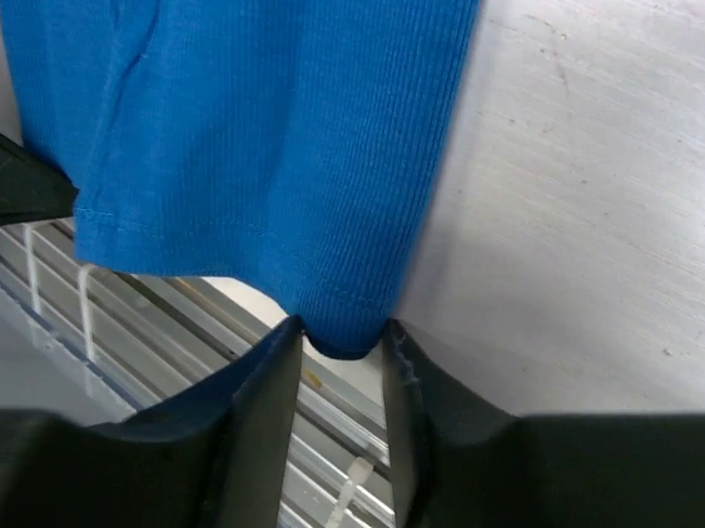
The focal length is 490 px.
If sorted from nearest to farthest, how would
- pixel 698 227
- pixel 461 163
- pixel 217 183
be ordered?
pixel 698 227
pixel 461 163
pixel 217 183

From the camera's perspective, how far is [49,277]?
27.5cm

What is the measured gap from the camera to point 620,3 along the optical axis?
92mm

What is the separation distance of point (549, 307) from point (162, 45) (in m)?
0.12

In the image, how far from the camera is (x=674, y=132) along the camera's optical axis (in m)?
0.09

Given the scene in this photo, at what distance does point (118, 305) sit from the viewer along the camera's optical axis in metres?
0.25

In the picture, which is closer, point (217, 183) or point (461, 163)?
point (461, 163)

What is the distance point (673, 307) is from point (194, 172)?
0.402 ft

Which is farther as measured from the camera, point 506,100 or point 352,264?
point 352,264

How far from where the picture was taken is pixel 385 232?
12.9 cm

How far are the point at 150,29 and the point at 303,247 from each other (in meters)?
0.07

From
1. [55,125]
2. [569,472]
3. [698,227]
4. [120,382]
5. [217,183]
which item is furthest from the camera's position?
[120,382]

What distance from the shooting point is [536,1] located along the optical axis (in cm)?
9.9

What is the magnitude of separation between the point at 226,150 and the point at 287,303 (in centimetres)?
4.8

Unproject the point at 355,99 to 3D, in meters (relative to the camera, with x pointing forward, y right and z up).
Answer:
(0.121, 0.001, 0.040)

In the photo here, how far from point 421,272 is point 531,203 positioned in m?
0.04

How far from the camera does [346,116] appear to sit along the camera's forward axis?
0.12m

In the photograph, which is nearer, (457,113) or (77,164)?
(457,113)

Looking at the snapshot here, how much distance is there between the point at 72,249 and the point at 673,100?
261 mm

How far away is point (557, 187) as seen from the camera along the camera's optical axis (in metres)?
0.11

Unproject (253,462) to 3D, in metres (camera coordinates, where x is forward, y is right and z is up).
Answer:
(0.084, -0.017, -0.034)

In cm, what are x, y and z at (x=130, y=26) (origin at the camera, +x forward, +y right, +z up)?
(13.6, -6.1, 6.5)

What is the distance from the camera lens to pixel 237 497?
0.07 metres
